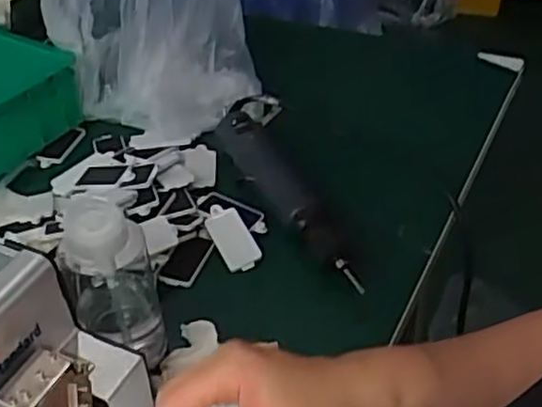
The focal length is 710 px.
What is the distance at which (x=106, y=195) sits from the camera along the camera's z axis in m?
0.65

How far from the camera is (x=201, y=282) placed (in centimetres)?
61.1

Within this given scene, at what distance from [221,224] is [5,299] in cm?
26.2

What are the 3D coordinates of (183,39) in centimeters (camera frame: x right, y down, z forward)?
(-9.3, -17.3, 76.3)

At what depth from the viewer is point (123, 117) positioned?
2.486 feet

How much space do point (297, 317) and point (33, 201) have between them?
27.8cm

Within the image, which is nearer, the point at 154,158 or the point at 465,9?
the point at 154,158

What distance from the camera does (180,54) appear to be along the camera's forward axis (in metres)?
0.77

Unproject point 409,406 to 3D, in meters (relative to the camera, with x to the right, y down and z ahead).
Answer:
(0.080, 0.117, 0.412)

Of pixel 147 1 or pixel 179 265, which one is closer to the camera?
pixel 179 265

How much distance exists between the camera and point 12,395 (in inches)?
15.72

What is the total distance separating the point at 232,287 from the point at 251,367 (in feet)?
0.81

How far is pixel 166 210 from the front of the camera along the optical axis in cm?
64.3

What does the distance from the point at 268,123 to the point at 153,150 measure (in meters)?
0.13

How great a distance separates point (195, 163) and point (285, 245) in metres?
0.16

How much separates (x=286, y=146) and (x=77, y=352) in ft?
1.45

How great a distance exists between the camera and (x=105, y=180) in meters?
0.68

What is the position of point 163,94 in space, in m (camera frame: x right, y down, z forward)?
(-0.114, -0.116, 0.760)

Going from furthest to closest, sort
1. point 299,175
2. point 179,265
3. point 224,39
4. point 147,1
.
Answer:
1. point 299,175
2. point 224,39
3. point 147,1
4. point 179,265

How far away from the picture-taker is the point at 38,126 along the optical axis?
2.396 feet

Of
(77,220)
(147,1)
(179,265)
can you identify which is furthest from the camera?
(147,1)

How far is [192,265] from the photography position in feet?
2.04
